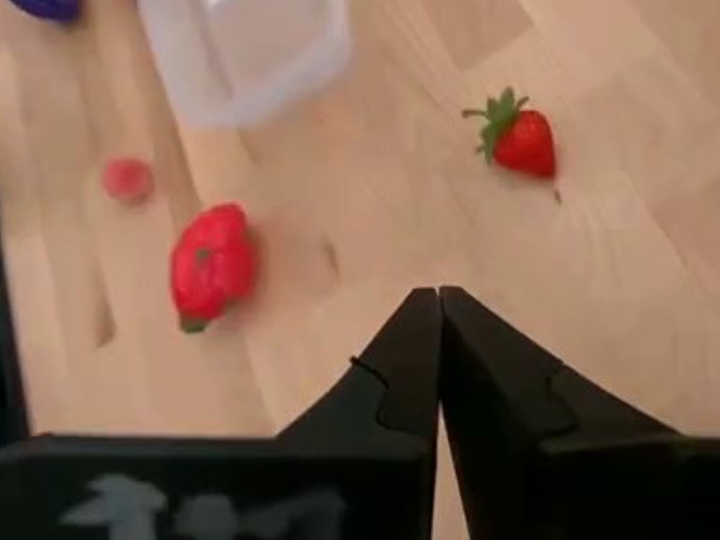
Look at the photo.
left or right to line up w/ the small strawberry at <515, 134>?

right

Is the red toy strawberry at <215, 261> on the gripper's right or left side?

left

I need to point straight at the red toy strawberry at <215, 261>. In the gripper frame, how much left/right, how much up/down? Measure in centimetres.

left 10.1 cm, down 8.9 cm

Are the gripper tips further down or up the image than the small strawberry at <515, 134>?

down

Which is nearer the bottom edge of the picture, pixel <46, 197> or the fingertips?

the fingertips

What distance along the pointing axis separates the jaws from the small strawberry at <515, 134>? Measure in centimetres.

19.3 cm

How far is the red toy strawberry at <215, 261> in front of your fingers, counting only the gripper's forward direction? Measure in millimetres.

206 mm

